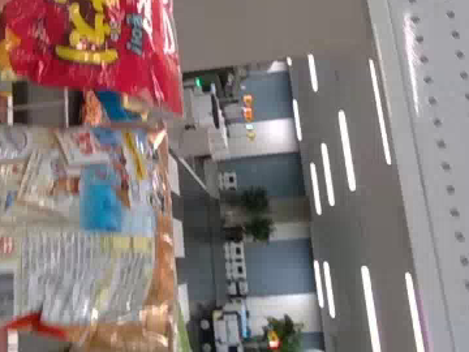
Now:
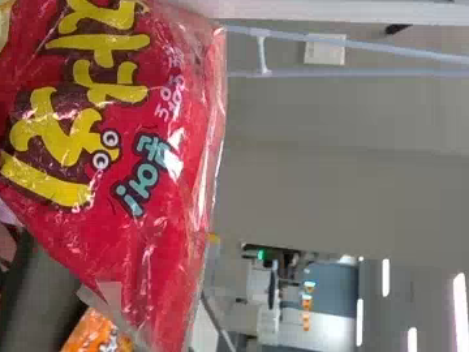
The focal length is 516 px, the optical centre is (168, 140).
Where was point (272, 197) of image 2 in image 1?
[200, 26]
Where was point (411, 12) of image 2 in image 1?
out of view
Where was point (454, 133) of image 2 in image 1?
out of view
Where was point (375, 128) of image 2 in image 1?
out of view
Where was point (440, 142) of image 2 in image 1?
out of view
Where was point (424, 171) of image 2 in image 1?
out of view
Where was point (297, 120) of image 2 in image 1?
out of view
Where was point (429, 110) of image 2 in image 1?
out of view
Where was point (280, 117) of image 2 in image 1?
out of view
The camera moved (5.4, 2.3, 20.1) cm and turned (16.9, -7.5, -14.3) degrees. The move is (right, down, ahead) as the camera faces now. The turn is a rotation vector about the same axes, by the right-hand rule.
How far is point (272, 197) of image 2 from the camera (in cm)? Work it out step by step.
Match in image 1: (200, 26)
Lens distortion: small
Corrected for the turn = (200, 26) rotated by (-16.9, 7.5, 14.3) degrees = (276, 198)
Shift in x = 276 - 272 = 4 px, too small to triangulate
Depth: about 162.5 cm
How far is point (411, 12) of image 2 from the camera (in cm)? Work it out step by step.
Match in image 1: out of view, so can't triangulate
Depth: about 25.1 cm
